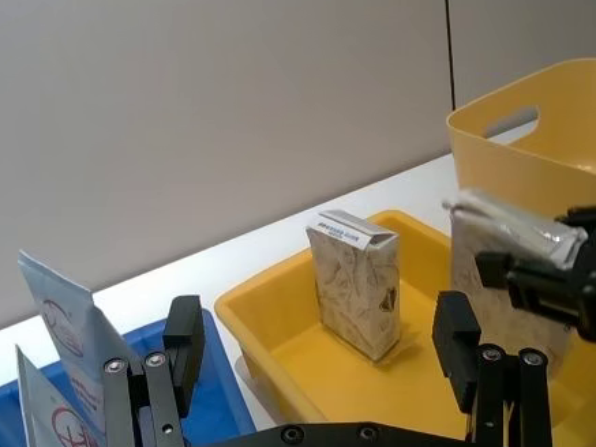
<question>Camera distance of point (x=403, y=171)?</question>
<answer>70 cm.</answer>
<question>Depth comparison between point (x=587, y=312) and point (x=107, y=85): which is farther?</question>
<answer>Point (x=107, y=85).</answer>
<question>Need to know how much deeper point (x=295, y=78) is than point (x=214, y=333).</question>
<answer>20 cm.</answer>
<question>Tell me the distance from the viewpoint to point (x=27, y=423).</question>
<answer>20 cm.</answer>
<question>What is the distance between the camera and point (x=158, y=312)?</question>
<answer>53 cm.</answer>
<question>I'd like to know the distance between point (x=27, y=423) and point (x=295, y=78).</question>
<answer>46 cm.</answer>
